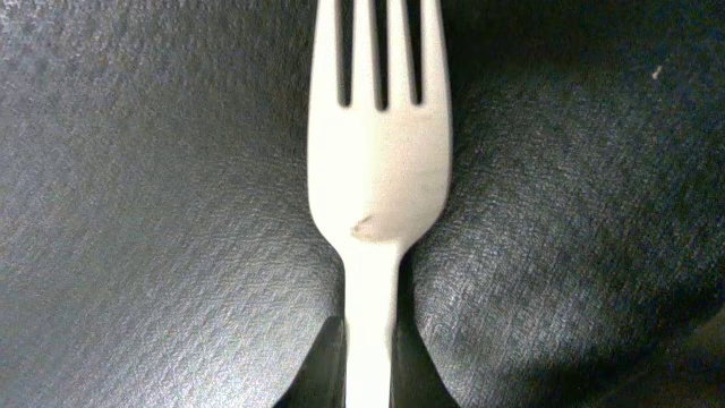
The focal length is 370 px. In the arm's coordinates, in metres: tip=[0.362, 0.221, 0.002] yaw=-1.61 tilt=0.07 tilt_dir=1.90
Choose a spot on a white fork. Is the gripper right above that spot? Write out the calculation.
White fork: at (378, 151)
Spot straight below the gripper: (358, 338)
Error right in the picture: about 0.004 m
Error up in the picture: about 0.050 m
Picture right, in the arm's axes = (cos(yaw), sin(yaw)) = (cos(-1.61), sin(-1.61)) = (-0.039, -0.999)
Picture up, in the arm's axes = (-sin(yaw), cos(yaw)) = (0.999, -0.039)
Move = error right * picture right + error up * picture up = 0.004 * (-0.039, -0.999) + 0.050 * (0.999, -0.039) = (0.050, -0.006) m
Target = tip + move = (0.362, 0.221) + (0.050, -0.006) = (0.412, 0.215) m
Distance to move = sqrt(0.050^2 + (-0.006)^2) = 0.050 m
Lined up (within 0.02 m)? 0.050 >= 0.02, so no
